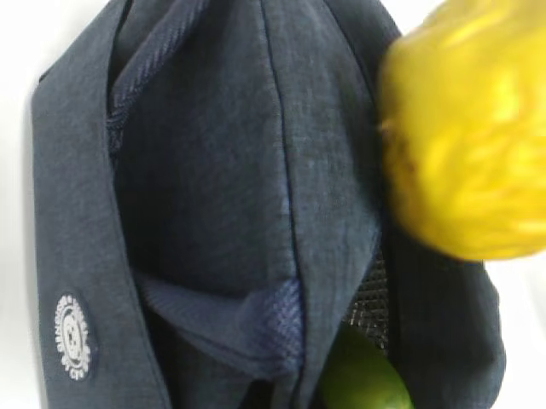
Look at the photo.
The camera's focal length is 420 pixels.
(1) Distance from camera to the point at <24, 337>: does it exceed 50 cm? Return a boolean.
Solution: False
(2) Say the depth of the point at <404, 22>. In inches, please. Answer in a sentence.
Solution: The z-distance from the camera to the point at <404, 22> is 21.0 in.
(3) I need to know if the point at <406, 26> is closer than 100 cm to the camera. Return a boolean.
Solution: True
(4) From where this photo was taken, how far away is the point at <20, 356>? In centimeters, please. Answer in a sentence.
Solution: The point at <20, 356> has a depth from the camera of 25.4 cm.
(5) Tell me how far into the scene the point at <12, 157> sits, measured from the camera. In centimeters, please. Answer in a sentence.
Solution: From the viewpoint of this photo, the point at <12, 157> is 28.5 cm away.
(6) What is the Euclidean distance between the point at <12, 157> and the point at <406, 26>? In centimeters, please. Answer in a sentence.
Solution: The direct distance between the point at <12, 157> and the point at <406, 26> works out to 46.1 cm.
